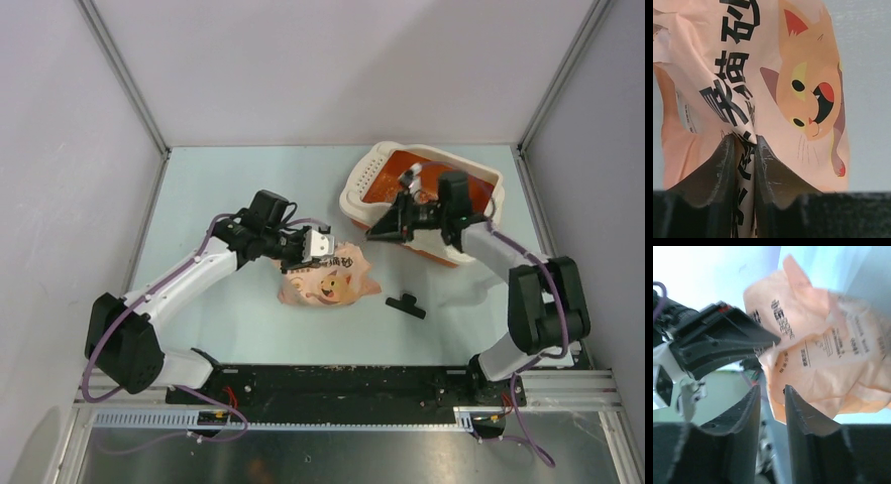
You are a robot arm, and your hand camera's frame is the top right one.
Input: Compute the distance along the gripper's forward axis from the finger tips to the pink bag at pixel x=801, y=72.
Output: 2.2 in more.
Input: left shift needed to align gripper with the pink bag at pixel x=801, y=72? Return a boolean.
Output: False
